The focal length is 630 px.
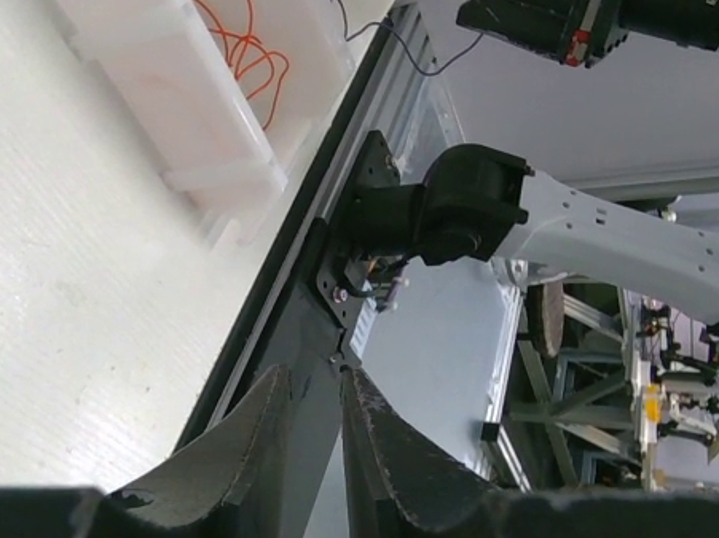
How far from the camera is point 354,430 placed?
0.10m

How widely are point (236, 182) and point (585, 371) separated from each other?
4028 mm

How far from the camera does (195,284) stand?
0.40 metres

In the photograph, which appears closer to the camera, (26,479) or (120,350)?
(26,479)

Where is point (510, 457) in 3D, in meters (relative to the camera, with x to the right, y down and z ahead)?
(0.230, 0.288, 0.952)

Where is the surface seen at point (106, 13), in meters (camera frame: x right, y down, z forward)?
(-0.123, -0.124, 0.302)

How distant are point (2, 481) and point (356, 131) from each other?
17.06 inches

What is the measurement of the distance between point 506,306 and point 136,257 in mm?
802

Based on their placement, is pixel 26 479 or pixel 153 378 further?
pixel 153 378

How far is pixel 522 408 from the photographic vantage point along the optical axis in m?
3.93

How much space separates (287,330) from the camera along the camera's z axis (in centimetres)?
47.8

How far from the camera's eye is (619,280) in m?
0.51

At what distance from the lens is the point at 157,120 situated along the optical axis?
34.8 centimetres

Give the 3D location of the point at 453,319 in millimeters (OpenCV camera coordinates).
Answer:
(121, 66, 822)

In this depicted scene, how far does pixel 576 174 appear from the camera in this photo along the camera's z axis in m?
0.87

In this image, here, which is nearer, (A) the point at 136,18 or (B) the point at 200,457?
(B) the point at 200,457

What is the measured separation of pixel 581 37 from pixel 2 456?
1.243 feet

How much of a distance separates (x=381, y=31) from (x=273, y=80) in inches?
11.67

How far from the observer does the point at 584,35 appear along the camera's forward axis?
374 millimetres

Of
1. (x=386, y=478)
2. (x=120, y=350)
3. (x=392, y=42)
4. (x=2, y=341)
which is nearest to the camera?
(x=386, y=478)

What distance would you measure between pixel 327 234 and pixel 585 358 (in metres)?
3.47

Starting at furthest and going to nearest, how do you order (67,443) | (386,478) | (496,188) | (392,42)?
(392,42)
(496,188)
(67,443)
(386,478)

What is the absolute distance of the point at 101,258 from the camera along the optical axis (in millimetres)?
329
